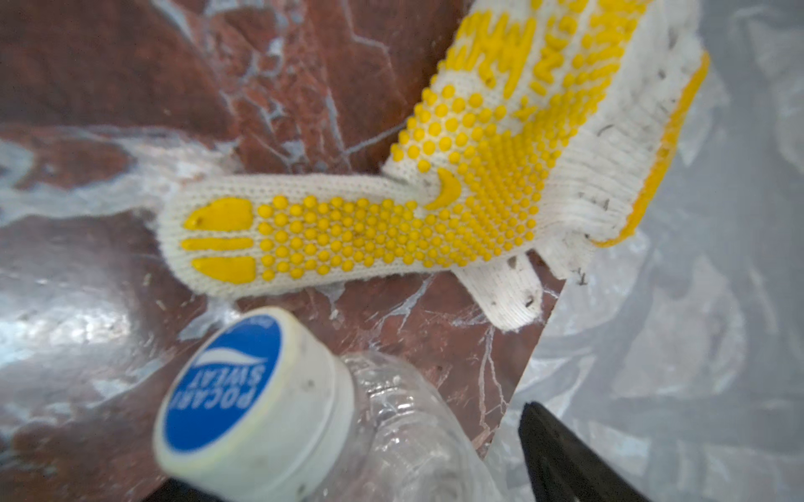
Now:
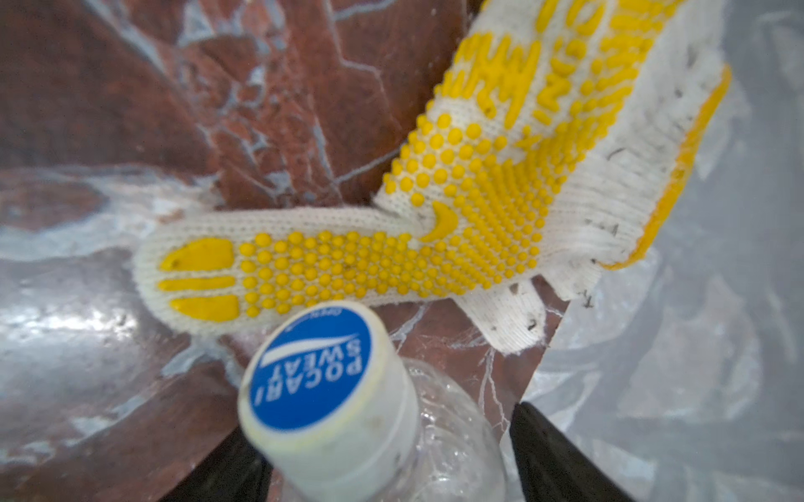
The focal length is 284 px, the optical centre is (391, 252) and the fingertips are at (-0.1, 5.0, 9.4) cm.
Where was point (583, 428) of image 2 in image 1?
[579, 411]
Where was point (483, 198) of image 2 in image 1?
[484, 168]
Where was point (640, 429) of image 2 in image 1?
[633, 408]
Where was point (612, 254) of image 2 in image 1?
[603, 230]
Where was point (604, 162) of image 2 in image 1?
[595, 138]
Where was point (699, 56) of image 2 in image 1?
[680, 39]
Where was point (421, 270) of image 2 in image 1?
[425, 239]
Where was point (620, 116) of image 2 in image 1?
[608, 92]
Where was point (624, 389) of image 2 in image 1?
[617, 370]
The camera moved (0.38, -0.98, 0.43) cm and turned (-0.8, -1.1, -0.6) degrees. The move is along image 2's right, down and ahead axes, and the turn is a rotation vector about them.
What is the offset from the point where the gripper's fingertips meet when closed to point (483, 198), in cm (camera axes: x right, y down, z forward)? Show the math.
In image 1: (484, 168)
Lens distortion: small
Without the rotation = (484, 168) rotated by (0.8, 1.1, 0.6) degrees = (491, 164)
Shift in y = 164 - 198 = -34 px
Pixels from centre = 164 - 252 = -88 px
Depth = (focal length · move down - pixels from centre · move ahead) / shift = (284 · (-0.98) - (-88) · 0.43) / (-34) = (-278.32 - (-37.84)) / (-34) = -240.48 / (-34) = 7.1 cm
Right of the camera = (x - centre x) · depth / focal length = (483 - 391) · 7.1 / 284 = 2.3 cm
Down from the camera = (y - centre y) · depth / focal length = (198 - 252) · 7.1 / 284 = -1.3 cm
Offset = (right, down, depth) - fingertips = (2.3, -1.3, 7.1) - (-0.1, 5.0, 9.4) = (2.4, -6.3, -2.3) cm
Between the fingers? no
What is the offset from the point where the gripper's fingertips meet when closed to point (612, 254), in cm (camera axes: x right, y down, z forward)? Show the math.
In image 1: (603, 230)
Lens distortion: small
Without the rotation = (603, 230) rotated by (0.8, 1.1, 0.6) degrees = (612, 228)
Shift in y = 228 - 254 = -26 px
Pixels from centre = 228 - 252 = -24 px
Depth = (focal length · move down - pixels from centre · move ahead) / shift = (284 · (-0.98) - (-24) · 0.43) / (-26) = (-278.32 - (-10.32)) / (-26) = -268 / (-26) = 10.3 cm
Right of the camera = (x - centre x) · depth / focal length = (612 - 391) · 10.3 / 284 = 8.0 cm
Down from the camera = (y - centre y) · depth / focal length = (254 - 252) · 10.3 / 284 = 0.1 cm
Offset = (right, down, depth) - fingertips = (8.0, 0.1, 10.3) - (-0.1, 5.0, 9.4) = (8.1, -4.9, 0.9) cm
Between the fingers? no
